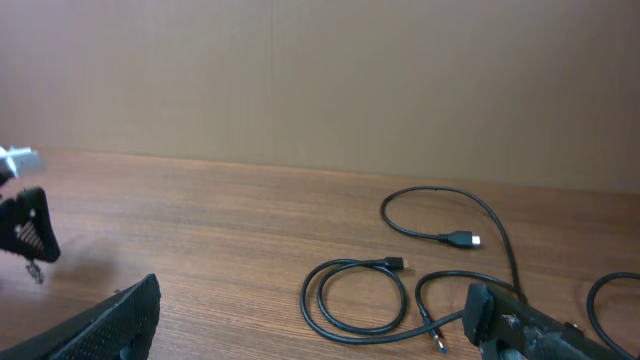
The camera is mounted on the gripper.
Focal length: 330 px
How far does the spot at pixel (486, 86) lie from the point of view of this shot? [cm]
Estimated at 53.5 centimeters.
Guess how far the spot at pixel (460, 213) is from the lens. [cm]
It's about 49.6 centimeters away.
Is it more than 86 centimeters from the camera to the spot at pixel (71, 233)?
Nope.
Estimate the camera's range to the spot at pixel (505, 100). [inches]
Depth: 21.2 inches.
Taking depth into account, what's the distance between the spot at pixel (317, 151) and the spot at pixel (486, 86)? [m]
Looks like 0.315 meters.
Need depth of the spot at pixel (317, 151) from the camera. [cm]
That's 63.8 centimeters.
